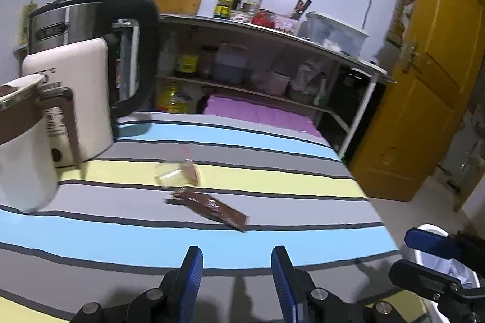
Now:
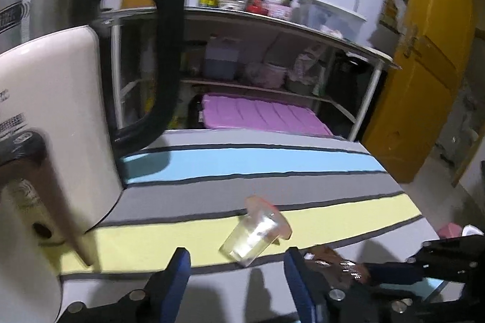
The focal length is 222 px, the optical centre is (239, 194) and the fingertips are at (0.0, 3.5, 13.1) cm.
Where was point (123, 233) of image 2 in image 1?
[106, 163]
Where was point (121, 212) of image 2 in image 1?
[109, 153]
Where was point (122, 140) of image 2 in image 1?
[117, 108]
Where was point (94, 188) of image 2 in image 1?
[95, 136]
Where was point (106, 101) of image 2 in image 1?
[109, 83]
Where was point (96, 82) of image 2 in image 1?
[104, 71]
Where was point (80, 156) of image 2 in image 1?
[90, 112]
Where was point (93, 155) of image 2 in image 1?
[97, 114]
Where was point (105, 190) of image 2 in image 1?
[101, 138]
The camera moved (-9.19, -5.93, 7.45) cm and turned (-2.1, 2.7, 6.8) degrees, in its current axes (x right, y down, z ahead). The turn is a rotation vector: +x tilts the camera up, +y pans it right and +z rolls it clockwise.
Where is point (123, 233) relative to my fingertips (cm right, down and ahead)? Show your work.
In image 1: (106, 163)
Lens distortion: too large to triangulate
Estimated depth ≈ 16.4 cm
Right of the camera ≈ -9.6 cm
Down from the camera ≈ 3.3 cm
From the fingertips = (right, down, depth) - fingertips = (-9.6, 3.3, 16.4) - (0.0, 3.5, 13.1) = (-9.6, -0.2, 3.3) cm
Between the fingers? no
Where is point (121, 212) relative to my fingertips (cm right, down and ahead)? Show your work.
In image 1: (109, 153)
Lens distortion: too large to triangulate
Estimated depth ≈ 18.0 cm
Right of the camera ≈ -10.7 cm
Down from the camera ≈ 1.6 cm
From the fingertips = (right, down, depth) - fingertips = (-10.7, 1.6, 18.0) - (0.0, 3.5, 13.1) = (-10.7, -1.9, 4.9) cm
Between the fingers? no
